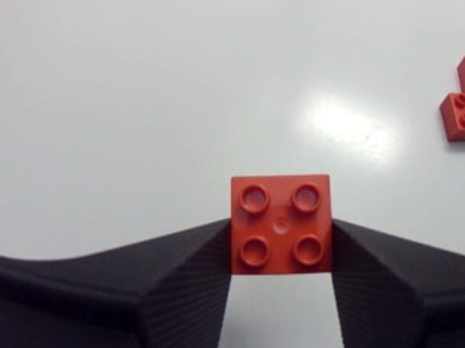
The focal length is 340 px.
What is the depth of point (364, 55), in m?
0.261
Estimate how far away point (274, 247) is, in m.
0.099
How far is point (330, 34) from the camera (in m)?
0.270
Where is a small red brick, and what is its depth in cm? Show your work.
Location: (282, 222)
Edge pixels: (280, 176), (280, 274)
Size in pixels = 274 − 176 = 98 px
Physical size ≈ 3.0 cm
Depth = focal length × physical size ÷ size in pixels = 340 × 3.0 ÷ 98 = 10.4 cm
